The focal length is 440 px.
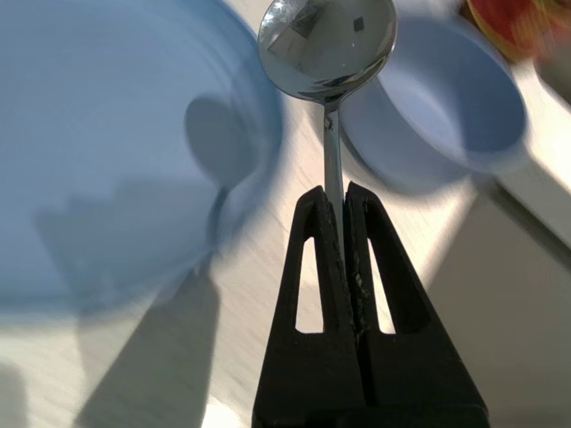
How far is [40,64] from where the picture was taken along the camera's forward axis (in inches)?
8.39

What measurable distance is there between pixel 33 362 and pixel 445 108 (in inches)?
10.73

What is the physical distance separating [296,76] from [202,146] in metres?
0.092

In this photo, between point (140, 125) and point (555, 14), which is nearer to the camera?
point (140, 125)

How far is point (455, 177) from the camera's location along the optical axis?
0.788 ft

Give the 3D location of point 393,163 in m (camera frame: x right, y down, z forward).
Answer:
(0.060, -0.028, 0.242)

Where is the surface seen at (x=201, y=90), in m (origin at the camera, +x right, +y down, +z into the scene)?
(-0.046, -0.068, 0.243)

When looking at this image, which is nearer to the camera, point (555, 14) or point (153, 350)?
point (153, 350)

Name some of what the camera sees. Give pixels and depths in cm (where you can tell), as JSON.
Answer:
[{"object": "pale blue plate", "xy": [41, 146], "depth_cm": 19.7}, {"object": "pale blue bowl", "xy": [442, 118], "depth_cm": 29.4}, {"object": "small silver spoon", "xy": [328, 37]}]

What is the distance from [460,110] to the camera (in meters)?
0.291

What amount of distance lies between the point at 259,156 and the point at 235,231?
4.4 centimetres

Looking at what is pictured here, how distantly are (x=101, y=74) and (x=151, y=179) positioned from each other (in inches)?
2.48

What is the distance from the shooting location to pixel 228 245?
21.4 centimetres

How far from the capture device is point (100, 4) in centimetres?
23.8

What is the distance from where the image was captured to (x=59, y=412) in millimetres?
163

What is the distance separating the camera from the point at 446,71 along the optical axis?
29.1 cm

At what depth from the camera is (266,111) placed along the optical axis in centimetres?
24.7
